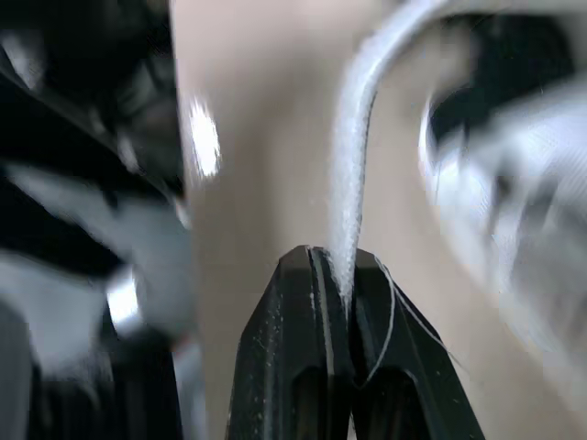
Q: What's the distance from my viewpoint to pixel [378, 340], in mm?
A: about 60 millimeters
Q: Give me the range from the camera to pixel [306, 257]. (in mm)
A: about 73 millimeters
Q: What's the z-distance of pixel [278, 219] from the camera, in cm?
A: about 17.3 centimeters
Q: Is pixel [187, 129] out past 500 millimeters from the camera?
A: no
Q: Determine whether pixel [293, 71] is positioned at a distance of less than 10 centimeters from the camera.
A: no
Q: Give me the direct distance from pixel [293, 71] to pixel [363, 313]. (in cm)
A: about 18.5 centimeters
